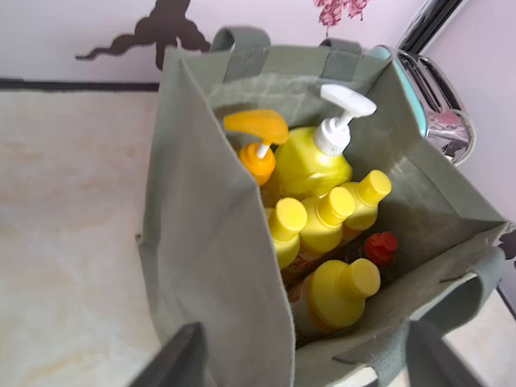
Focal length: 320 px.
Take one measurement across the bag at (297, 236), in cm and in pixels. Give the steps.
Real span ≈ 22.4 cm
Edges: (165, 59), (398, 372)
Span in pixels = sqrt((398 - 165)^2 + (372 - 59)^2) = 390 px
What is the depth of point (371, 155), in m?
0.368
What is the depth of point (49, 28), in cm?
45.1
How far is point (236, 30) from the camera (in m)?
0.244
